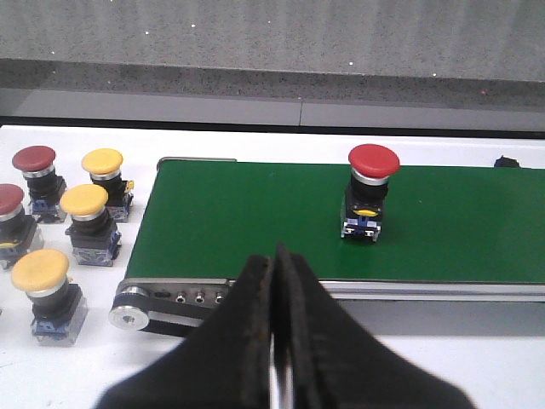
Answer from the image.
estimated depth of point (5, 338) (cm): 34.5
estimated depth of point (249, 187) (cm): 40.0
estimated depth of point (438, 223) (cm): 37.3
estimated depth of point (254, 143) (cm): 58.3
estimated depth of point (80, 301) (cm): 34.9
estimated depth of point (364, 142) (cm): 60.1
